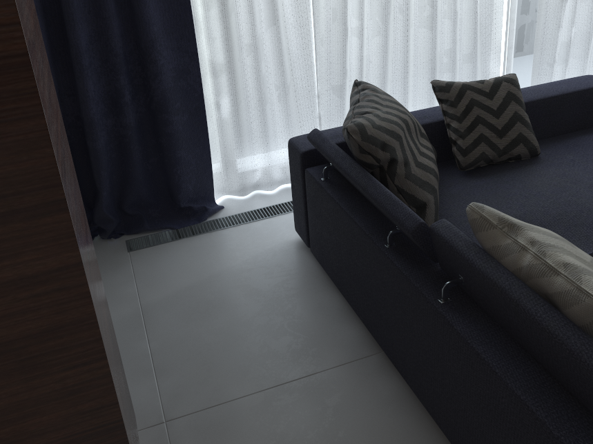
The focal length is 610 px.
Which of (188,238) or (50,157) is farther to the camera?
(188,238)

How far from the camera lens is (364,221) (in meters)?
2.07

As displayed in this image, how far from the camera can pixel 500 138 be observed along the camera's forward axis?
2.55m

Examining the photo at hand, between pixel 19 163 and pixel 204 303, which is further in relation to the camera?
pixel 204 303

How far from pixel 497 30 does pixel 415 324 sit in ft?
6.98

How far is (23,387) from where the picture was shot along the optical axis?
1280mm

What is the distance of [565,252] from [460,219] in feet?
2.73

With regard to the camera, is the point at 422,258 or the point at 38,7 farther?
the point at 38,7

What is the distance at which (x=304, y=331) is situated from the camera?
2296mm

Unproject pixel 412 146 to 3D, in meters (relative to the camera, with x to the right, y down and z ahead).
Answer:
(0.42, -0.27, 2.20)

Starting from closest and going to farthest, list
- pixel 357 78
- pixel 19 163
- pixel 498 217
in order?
pixel 19 163 < pixel 498 217 < pixel 357 78

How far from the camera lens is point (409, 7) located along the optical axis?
3027 mm

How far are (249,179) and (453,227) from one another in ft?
5.45

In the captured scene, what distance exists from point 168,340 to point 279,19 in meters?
1.52

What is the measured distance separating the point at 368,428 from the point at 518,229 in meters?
0.78

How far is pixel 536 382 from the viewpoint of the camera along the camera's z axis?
143 centimetres

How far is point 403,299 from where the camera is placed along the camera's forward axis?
6.10 feet

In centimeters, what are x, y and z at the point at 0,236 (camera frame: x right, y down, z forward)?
(-54, 3, 111)

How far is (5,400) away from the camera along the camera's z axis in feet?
4.19

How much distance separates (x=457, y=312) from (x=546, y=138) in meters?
1.59

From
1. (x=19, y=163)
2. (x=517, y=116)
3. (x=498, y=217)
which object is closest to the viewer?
(x=19, y=163)

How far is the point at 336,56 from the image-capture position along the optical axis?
9.90ft

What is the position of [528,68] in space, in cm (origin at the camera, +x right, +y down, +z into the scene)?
(142, -94, 369)
